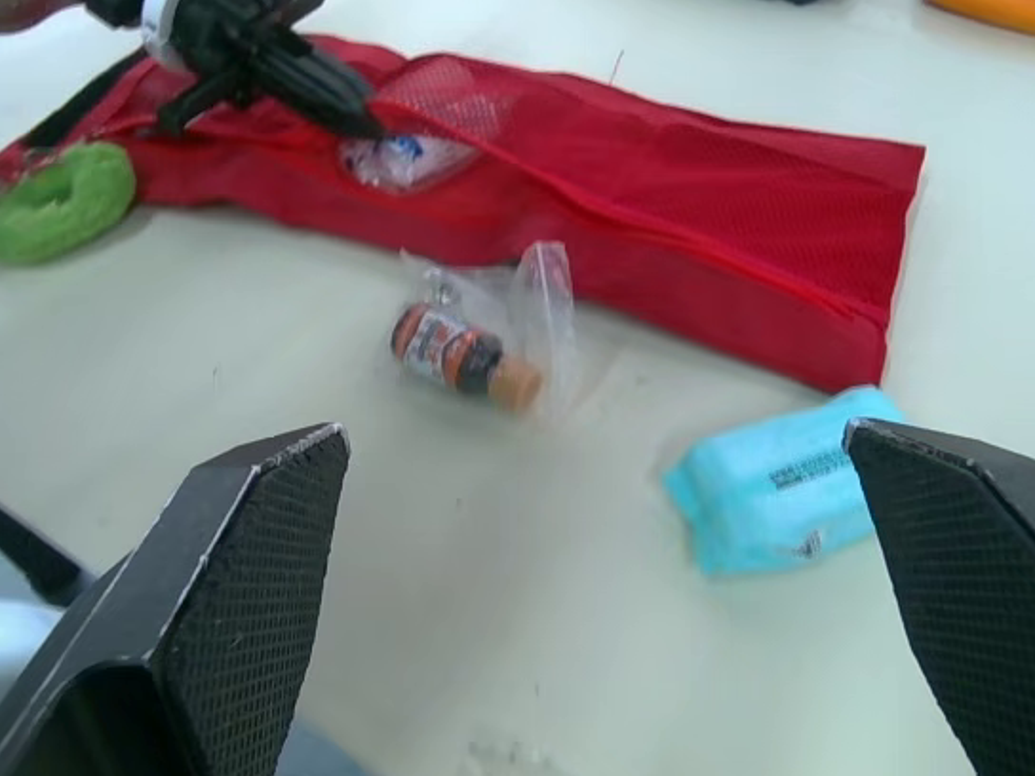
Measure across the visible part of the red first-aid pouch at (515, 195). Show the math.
True span ≈ 44.2 cm
Edges: (82, 107), (897, 273)
Span in pixels = √((897 - 82)² + (273 - 107)²) = 832 px
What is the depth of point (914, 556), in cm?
8.7
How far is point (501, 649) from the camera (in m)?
0.233
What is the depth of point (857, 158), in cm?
39.2
